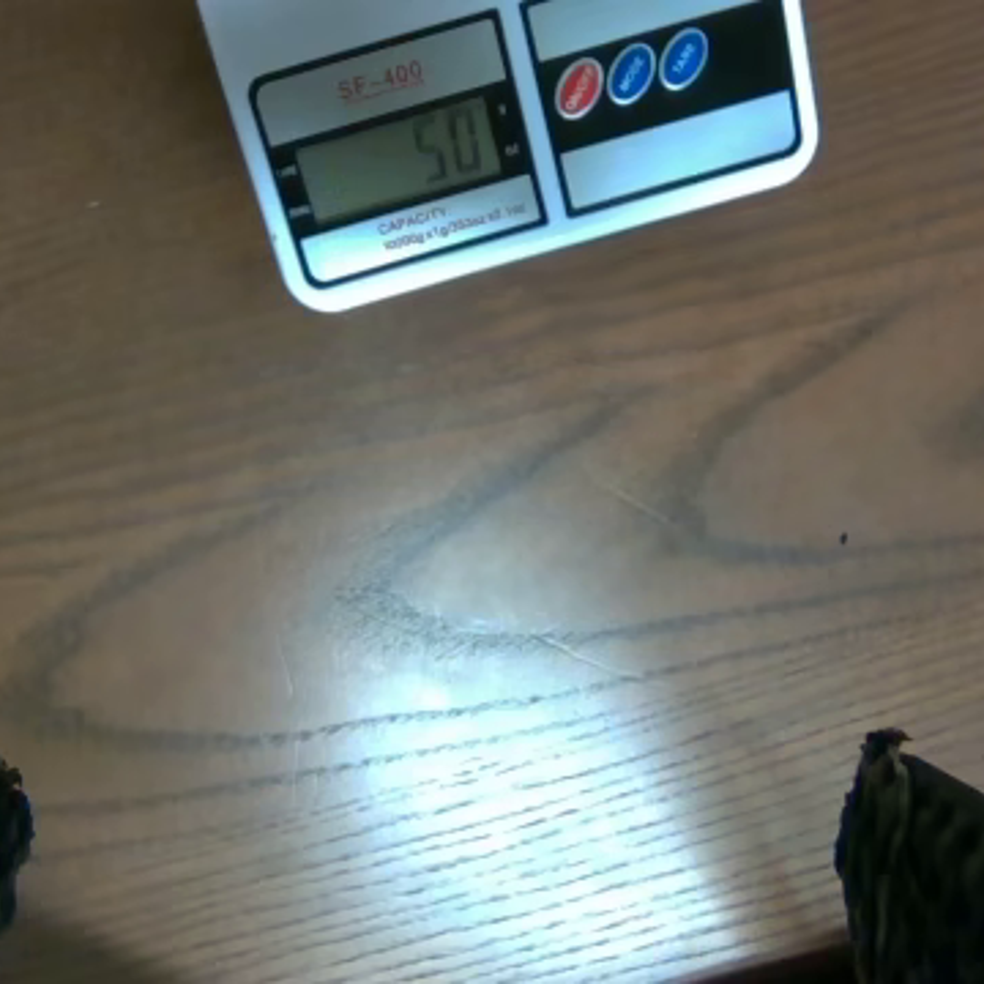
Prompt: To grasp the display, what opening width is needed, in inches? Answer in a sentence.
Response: For the display, the width is 0.8 inches.

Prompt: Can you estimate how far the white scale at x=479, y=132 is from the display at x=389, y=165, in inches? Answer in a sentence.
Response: The direct distance between the display at x=389, y=165 and the white scale at x=479, y=132 works out to 1.0 inches.

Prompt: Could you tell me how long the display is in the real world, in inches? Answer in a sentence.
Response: Judging from the image, the display is about 2.0 inches long.

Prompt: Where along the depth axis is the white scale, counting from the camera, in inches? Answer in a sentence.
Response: The camera sees the white scale at a depth of 9.2 inches.

